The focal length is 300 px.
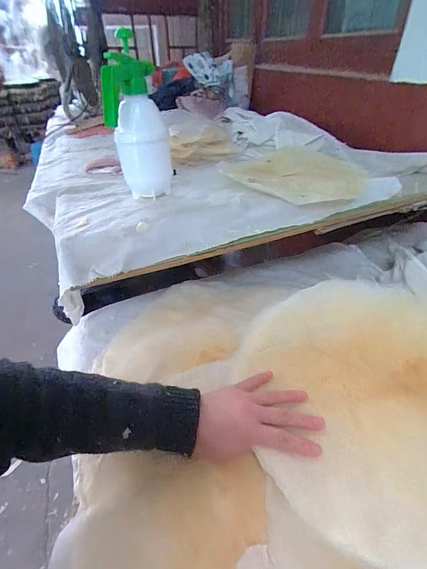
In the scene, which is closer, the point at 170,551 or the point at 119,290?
the point at 170,551

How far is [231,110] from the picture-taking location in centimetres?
132.0

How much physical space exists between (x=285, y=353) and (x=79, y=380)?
0.913 ft

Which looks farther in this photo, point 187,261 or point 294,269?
point 294,269

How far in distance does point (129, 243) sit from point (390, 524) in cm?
49.9

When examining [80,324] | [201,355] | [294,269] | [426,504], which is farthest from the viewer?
[294,269]

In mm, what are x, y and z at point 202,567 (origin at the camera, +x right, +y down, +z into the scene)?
(-10, 261, 277)

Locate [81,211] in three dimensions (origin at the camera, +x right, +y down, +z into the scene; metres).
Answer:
(-0.282, -0.156, 0.640)

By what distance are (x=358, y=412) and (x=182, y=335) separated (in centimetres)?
28.7

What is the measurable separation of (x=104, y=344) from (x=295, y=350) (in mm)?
350

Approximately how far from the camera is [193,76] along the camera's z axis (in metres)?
1.599

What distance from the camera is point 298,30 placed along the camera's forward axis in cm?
150.7

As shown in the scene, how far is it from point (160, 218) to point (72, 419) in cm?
37.1

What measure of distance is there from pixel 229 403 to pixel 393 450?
188 millimetres

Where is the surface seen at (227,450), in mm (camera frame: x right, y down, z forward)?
(16, 185, 333)

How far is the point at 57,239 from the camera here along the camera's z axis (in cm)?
52.0

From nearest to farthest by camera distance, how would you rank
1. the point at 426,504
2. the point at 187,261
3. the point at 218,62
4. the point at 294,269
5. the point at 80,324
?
the point at 426,504 < the point at 187,261 < the point at 80,324 < the point at 294,269 < the point at 218,62

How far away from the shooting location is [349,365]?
418 mm

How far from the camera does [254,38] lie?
1652mm

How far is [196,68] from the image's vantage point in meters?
1.545

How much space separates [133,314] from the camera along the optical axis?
63.0 centimetres

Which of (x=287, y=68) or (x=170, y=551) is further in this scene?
(x=287, y=68)

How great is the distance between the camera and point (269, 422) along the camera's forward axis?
0.343 m
